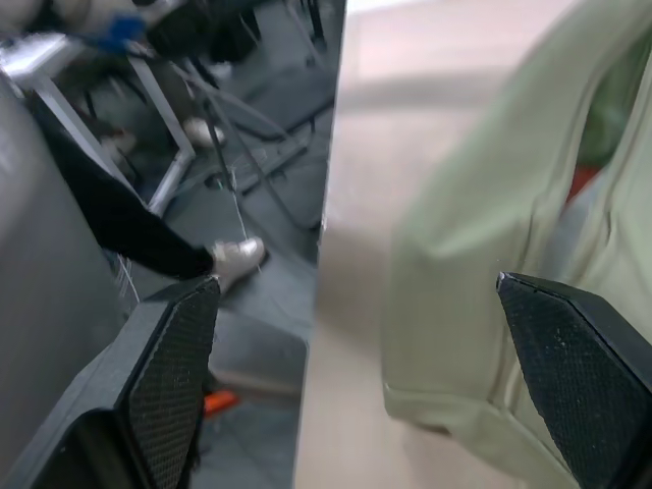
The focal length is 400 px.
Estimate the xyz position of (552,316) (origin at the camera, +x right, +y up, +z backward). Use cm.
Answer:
(4.6, -1.4, -8.1)

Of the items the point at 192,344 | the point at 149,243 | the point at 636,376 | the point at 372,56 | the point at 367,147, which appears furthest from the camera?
the point at 149,243

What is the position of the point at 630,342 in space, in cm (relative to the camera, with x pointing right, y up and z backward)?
(5.1, -1.6, -6.6)

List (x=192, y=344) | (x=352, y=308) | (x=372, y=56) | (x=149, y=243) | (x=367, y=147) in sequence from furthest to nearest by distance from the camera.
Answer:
1. (x=149, y=243)
2. (x=372, y=56)
3. (x=367, y=147)
4. (x=352, y=308)
5. (x=192, y=344)

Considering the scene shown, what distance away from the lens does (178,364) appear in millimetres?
75

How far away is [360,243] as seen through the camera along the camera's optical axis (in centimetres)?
32.5

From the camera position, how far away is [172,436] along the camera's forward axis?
7.1 centimetres

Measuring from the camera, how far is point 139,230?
100.6 centimetres

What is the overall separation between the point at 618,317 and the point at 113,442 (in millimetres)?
88

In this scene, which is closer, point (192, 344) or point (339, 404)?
point (192, 344)

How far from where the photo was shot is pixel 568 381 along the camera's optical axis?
0.075 metres

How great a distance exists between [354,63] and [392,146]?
19.4cm

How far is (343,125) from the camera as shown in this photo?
1.435ft

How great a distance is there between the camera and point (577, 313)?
74 millimetres

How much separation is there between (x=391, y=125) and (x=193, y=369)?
0.384m

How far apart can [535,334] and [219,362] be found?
38.5 centimetres

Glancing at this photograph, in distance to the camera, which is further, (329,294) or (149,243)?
(149,243)

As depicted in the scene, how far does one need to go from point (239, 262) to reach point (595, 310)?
1260 millimetres

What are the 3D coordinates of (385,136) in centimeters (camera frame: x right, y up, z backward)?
(6.4, 11.2, -41.3)

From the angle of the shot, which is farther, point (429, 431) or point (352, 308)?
point (352, 308)

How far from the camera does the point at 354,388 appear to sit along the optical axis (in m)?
0.249

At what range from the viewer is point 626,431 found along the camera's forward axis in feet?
0.201
